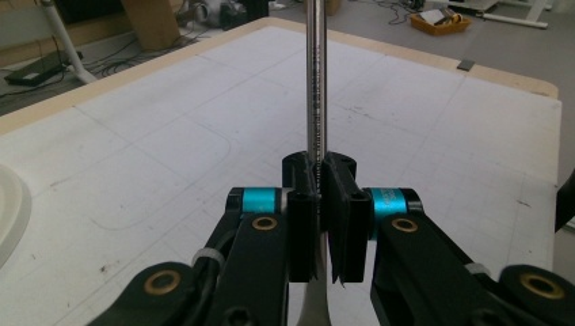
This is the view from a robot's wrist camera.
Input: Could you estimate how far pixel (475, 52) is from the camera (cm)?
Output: 210.8 centimetres
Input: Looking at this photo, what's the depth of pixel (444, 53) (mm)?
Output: 2080 millimetres
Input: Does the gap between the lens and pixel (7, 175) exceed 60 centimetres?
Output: no
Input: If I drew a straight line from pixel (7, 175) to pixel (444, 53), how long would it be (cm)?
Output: 240.4 centimetres
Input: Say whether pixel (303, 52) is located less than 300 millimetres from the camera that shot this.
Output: no
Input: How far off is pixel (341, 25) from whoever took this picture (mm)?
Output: 2530 millimetres
